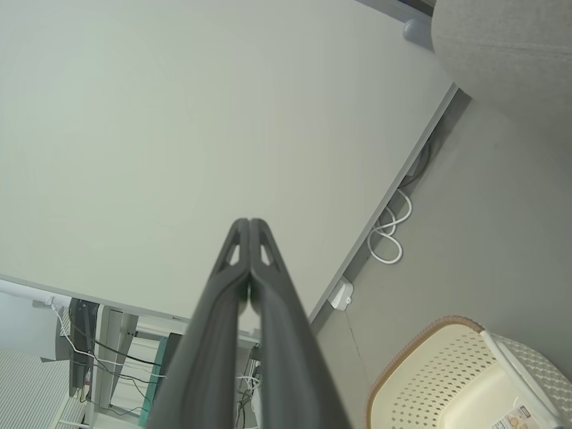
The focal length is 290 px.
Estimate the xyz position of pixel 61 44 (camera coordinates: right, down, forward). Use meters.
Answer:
(-0.443, -0.337, 0.510)

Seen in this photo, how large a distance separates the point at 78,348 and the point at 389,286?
120.4 cm

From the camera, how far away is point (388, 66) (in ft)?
2.066

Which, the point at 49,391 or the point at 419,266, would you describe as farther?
the point at 49,391

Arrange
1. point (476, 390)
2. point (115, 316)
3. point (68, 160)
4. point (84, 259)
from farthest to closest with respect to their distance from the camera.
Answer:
point (115, 316) → point (84, 259) → point (68, 160) → point (476, 390)

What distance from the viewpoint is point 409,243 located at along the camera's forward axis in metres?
0.775

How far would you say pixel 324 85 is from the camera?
2.065 ft

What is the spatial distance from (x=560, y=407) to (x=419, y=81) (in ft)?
1.964

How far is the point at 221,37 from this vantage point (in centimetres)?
55.4

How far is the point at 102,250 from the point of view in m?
0.756

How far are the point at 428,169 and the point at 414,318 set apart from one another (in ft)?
1.222

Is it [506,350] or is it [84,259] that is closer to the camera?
[506,350]

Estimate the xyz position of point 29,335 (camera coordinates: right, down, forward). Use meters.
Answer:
(-1.056, 0.502, 1.059)

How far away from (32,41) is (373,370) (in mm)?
1067

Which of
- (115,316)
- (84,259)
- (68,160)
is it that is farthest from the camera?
(115,316)

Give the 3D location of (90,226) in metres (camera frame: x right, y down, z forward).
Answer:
(-0.518, 0.033, 0.716)

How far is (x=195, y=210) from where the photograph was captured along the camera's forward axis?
73.4 centimetres

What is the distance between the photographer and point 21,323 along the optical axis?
102.8cm

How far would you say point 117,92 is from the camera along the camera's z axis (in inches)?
22.48

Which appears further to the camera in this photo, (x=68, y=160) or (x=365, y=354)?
(x=365, y=354)

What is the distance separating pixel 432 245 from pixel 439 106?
0.318 m

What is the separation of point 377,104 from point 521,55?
17.65 inches

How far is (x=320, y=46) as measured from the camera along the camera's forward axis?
59.1cm
